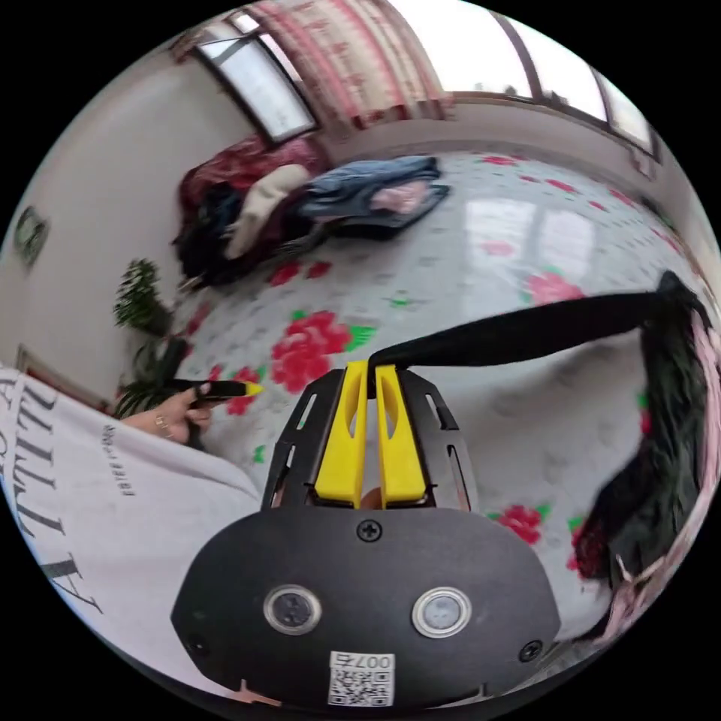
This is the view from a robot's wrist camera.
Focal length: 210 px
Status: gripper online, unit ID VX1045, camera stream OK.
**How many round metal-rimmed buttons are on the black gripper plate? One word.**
Two

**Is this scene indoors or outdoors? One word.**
Indoors

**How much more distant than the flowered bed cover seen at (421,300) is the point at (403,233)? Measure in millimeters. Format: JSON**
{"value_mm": 116}

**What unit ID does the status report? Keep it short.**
Unit ID VX1045

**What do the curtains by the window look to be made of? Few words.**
Patterned fabric

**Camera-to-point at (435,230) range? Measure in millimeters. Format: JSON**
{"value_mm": 454}

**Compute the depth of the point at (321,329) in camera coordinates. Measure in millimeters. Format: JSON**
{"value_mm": 430}

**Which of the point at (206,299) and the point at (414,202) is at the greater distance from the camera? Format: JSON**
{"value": "point at (206,299)"}

